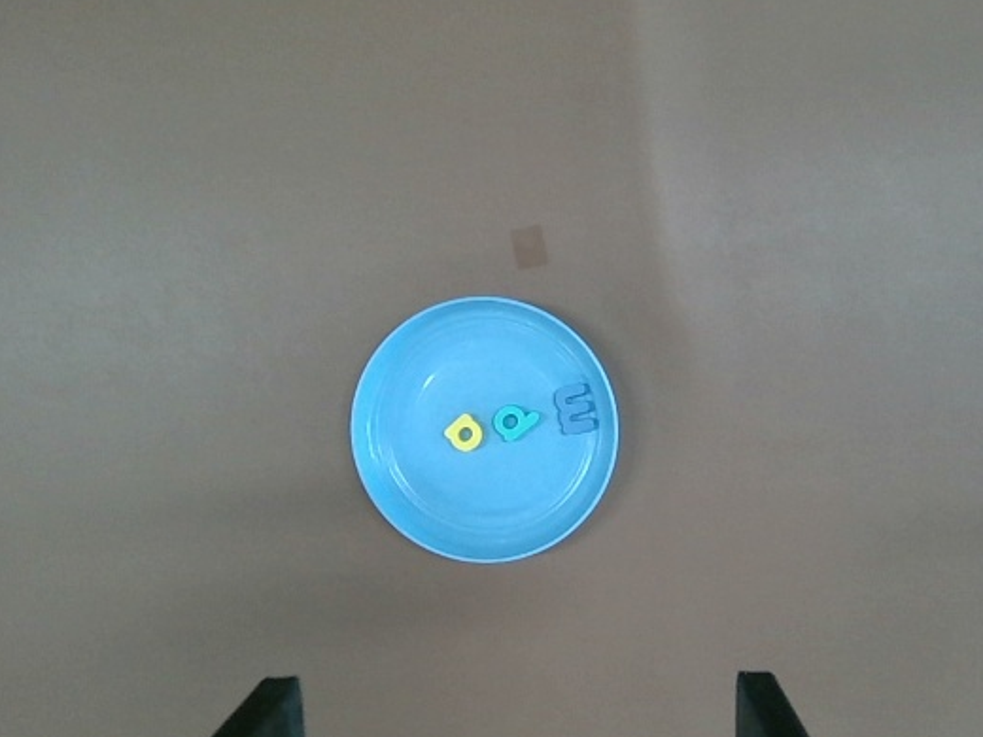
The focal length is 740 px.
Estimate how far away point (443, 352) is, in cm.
55.2
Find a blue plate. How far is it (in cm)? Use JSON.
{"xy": [484, 411], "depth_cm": 55.8}
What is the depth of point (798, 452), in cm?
56.0
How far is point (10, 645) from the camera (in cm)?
59.2
